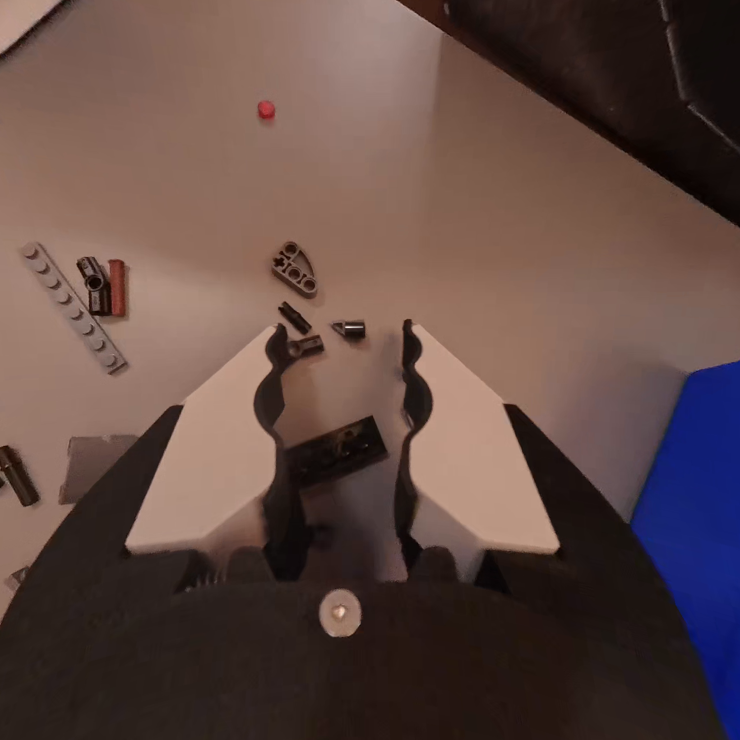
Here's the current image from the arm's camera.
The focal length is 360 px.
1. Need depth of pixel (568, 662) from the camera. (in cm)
4.8cm
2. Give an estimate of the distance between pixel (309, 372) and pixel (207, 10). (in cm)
18.8cm
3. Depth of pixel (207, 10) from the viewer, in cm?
17.0cm
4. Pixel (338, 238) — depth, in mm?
166mm
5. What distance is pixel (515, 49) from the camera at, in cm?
19.1cm
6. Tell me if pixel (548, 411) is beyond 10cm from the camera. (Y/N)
Y
